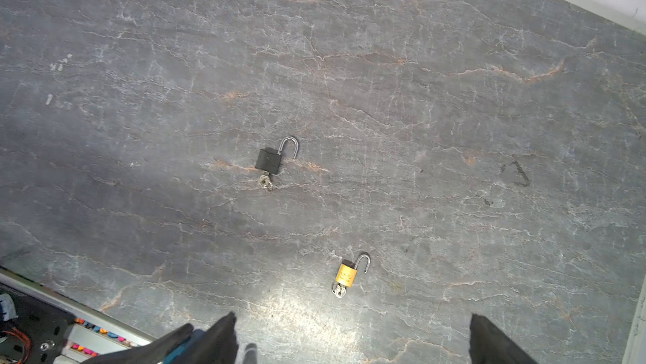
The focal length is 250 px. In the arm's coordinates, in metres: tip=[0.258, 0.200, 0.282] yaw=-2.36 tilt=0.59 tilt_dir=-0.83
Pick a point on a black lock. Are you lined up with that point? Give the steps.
Black lock: at (268, 160)
Spot straight below the gripper: (346, 251)
Error right in the picture ≈ -0.113 m
Error up in the picture ≈ 0.125 m
Picture right, in the arm's axes = (cos(yaw), sin(yaw)) = (cos(-2.36), sin(-2.36)) = (-0.710, -0.704)
Picture up, in the arm's axes = (-sin(yaw), cos(yaw)) = (0.704, -0.710)
Move = error right · picture right + error up · picture up = -0.113 · (-0.710, -0.704) + 0.125 · (0.704, -0.710) = (0.168, -0.009) m
Target = tip + move = (0.258, 0.200) + (0.168, -0.009) = (0.426, 0.191) m
Distance to move = √(0.168² + (-0.009)²) = 0.168 m
Lined up (within 0.02 m)? 0.168 ≥ 0.02, so no
